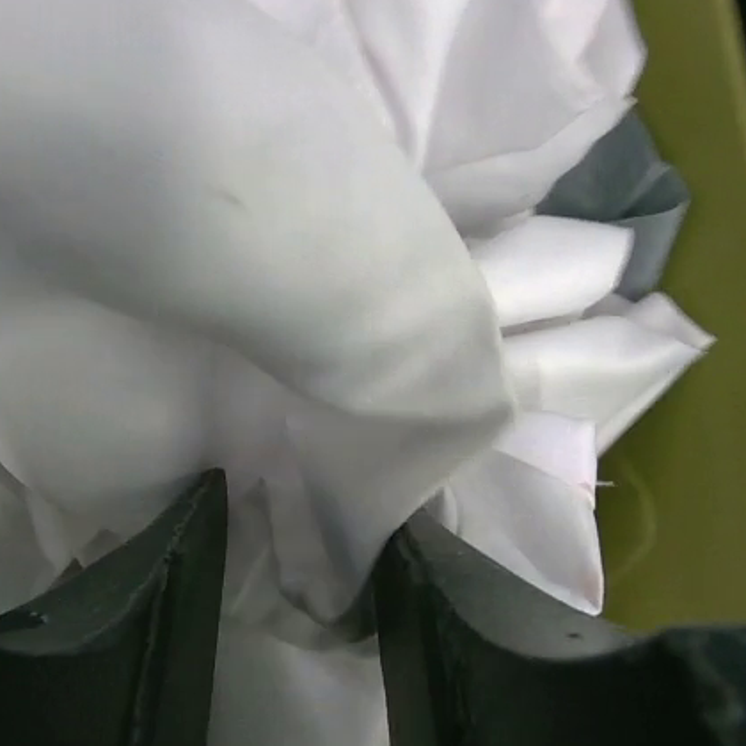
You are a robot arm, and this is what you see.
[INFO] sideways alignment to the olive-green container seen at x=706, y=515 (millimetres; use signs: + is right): 117
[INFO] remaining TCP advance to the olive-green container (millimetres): 22
